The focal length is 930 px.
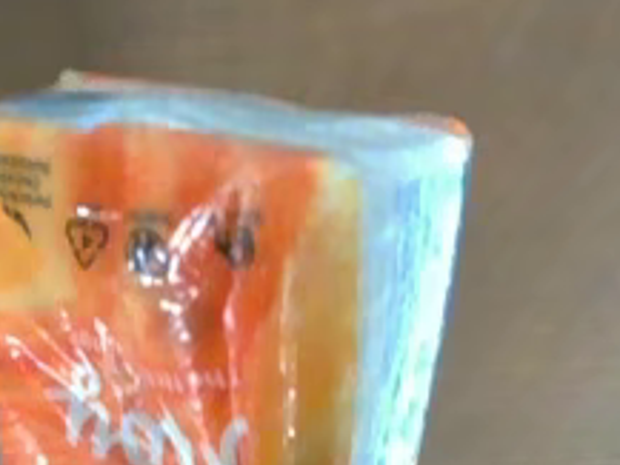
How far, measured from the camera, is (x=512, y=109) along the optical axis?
0.170 metres

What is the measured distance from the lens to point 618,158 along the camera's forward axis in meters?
0.168

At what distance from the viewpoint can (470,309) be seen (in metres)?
0.179

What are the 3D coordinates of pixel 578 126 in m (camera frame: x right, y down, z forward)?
(0.048, -0.019, 0.168)

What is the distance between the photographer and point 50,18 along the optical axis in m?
0.184

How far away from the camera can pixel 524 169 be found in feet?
0.563

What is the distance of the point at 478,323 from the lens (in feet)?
0.588

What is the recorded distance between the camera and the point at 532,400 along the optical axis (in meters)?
0.180

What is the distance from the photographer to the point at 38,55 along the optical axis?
0.187 metres

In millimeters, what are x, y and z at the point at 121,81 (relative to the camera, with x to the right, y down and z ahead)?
(-37, -30, 183)

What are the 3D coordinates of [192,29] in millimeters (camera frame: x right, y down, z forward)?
(-23, -39, 179)

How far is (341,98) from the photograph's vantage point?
0.176 metres
